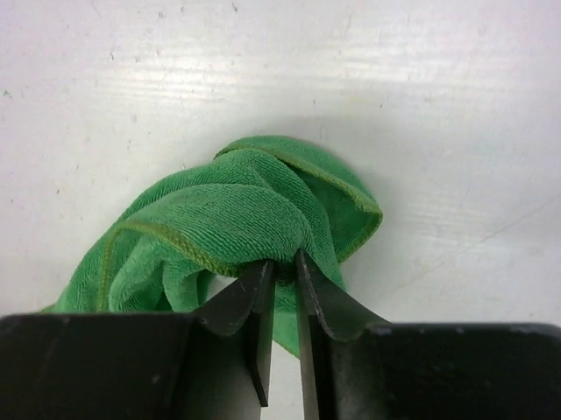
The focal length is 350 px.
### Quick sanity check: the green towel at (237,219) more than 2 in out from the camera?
Yes.

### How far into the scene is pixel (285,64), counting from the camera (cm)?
Looks like 18.3 cm.

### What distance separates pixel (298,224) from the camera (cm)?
I'd estimate 14.7 cm.

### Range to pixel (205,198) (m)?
The depth is 0.148 m.

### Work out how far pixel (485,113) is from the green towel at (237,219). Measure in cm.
~13.3 cm

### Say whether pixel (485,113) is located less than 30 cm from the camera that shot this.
Yes.

